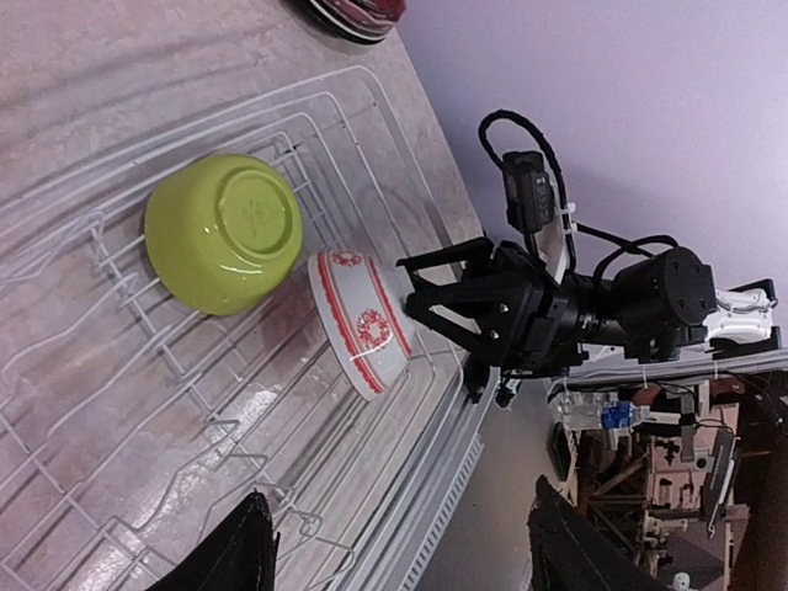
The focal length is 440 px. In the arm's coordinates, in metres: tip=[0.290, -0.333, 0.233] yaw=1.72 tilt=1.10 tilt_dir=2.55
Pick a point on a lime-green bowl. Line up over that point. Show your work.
Lime-green bowl: at (223, 218)
Going straight down, the gripper lands at: (116, 437)
Gap right in the image ≈ 0.030 m
Gap up in the image ≈ 0.131 m
Image right, in the arm's axes = (cos(yaw), sin(yaw)) = (cos(1.72), sin(1.72)) = (-0.149, 0.989)
Image up, in the arm's axes = (-sin(yaw), cos(yaw)) = (-0.989, -0.149)
Move = gap right × image right + gap up × image up = 0.030 × (-0.149, 0.989) + 0.131 × (-0.989, -0.149) = (-0.134, 0.010) m
Target = tip + move = (0.290, -0.333) + (-0.134, 0.010) = (0.156, -0.323) m
Distance to move = √((-0.134)² + 0.010²) = 0.134 m
Lined up before the move (within 0.02 m)? 0.134 ≥ 0.02, so no
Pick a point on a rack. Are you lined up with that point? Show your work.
Rack: at (149, 409)
Going straight down, the gripper lands at: (116, 437)
Gap right in the image ≈ 0.024 m
Gap up in the image ≈ 0.020 m
Image right, in the arm's axes = (cos(yaw), sin(yaw)) = (cos(1.72), sin(1.72)) = (-0.149, 0.989)
Image up, in the arm's axes = (-sin(yaw), cos(yaw)) = (-0.989, -0.149)
Move = gap right × image right + gap up × image up = 0.024 × (-0.149, 0.989) + 0.020 × (-0.989, -0.149) = (-0.023, 0.021) m
Target = tip + move = (0.290, -0.333) + (-0.023, 0.021) = (0.267, -0.312) m
Distance to move = √((-0.023)² + 0.021²) = 0.031 m
Lined up (within 0.02 m)? 0.031 ≥ 0.02, so no
